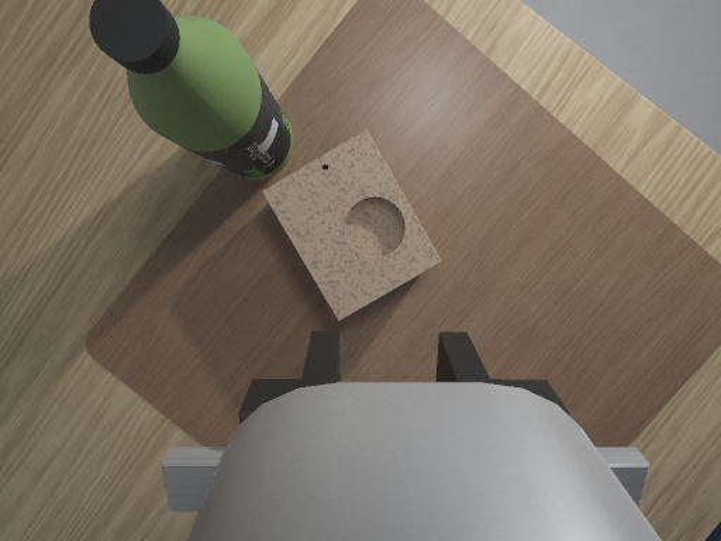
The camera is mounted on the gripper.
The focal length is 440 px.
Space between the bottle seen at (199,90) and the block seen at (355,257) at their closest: 1.6 cm
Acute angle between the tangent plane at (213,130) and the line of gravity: 25 degrees
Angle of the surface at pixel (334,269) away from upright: 90 degrees
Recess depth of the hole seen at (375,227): 1.1 cm
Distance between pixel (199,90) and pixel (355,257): 16.7 cm
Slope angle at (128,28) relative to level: 0 degrees
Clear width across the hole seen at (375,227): 4.6 cm
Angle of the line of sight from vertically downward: 4 degrees
